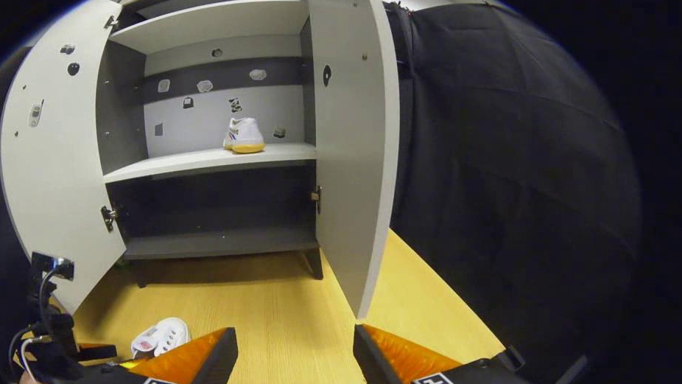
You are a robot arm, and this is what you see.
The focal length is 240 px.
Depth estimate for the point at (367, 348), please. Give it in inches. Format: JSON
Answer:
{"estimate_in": 4.0}
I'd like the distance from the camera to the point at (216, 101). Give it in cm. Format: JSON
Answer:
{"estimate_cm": 57.4}
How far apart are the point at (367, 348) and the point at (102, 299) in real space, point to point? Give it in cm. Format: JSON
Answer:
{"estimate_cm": 66.2}
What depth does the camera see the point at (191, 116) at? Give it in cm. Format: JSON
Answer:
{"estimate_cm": 56.0}
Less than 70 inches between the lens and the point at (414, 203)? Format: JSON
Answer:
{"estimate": true}
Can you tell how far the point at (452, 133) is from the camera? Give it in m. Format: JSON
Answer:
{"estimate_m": 0.875}
